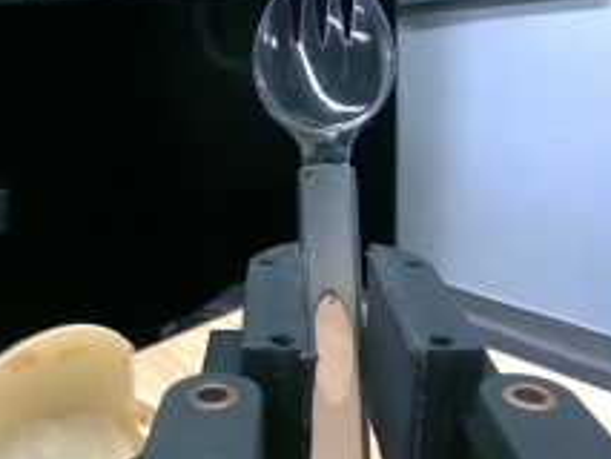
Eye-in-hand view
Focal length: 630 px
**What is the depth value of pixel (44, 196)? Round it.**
4 feet

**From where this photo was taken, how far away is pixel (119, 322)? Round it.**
5 feet

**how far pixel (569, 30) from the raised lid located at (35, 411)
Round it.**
5 feet

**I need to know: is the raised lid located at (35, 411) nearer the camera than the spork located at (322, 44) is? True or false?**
false

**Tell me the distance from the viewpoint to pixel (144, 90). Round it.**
5 feet

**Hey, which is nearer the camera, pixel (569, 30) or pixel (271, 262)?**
pixel (271, 262)

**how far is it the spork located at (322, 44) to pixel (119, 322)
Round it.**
5 feet

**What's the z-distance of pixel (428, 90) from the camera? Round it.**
6 feet

